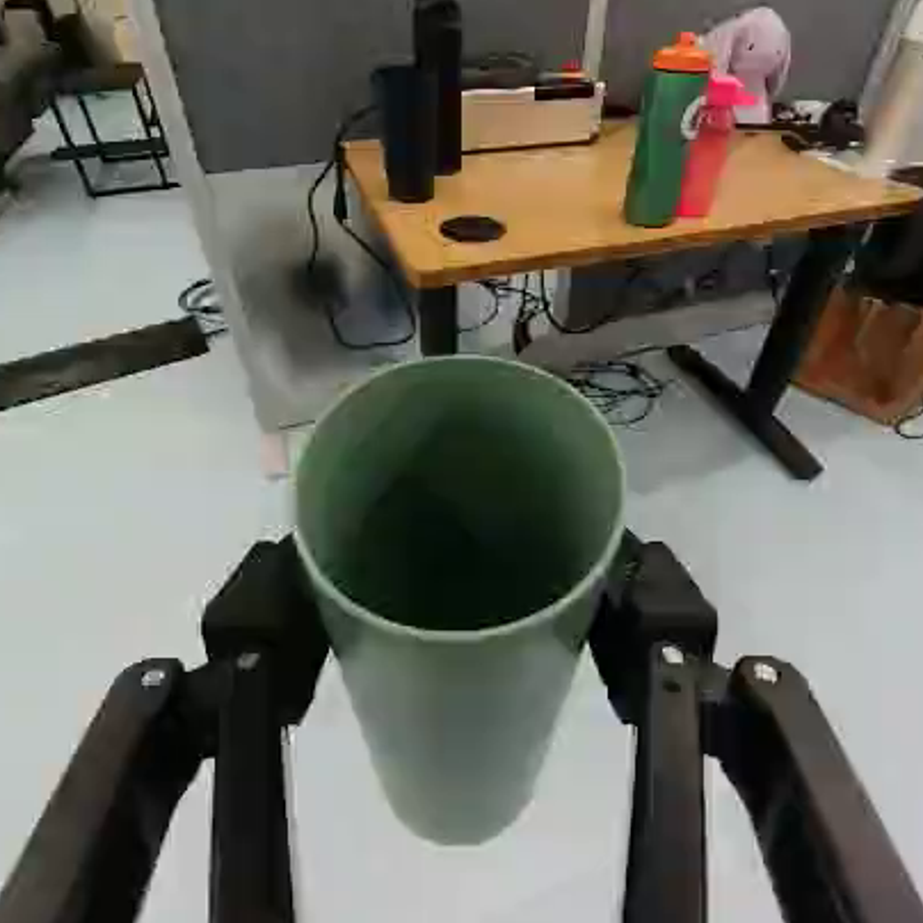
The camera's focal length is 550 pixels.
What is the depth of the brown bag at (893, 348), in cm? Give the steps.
Actual span ~ 32.5 cm
Edges: (864, 417), (913, 304)
Apparent span = sqrt((913 - 864)**2 + (417 - 304)**2) = 123 px
Depth = focal length * actual span / apparent span = 550 * 32.5 / 123 = 145.3 cm
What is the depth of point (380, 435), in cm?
15.4
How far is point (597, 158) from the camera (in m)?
1.01
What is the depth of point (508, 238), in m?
0.73
